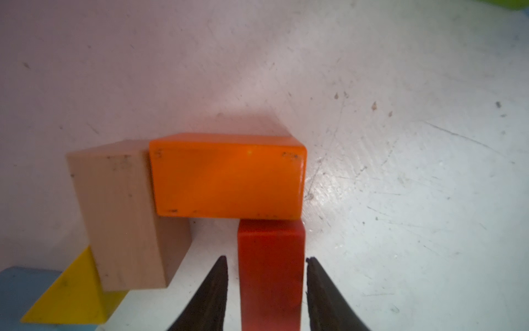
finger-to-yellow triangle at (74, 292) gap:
88 mm
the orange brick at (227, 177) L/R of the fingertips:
left
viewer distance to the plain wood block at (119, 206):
75 mm
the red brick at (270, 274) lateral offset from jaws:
2 mm right
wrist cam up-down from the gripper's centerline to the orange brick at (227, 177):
51 mm up
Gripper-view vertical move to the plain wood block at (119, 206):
up
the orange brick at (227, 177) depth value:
72 mm
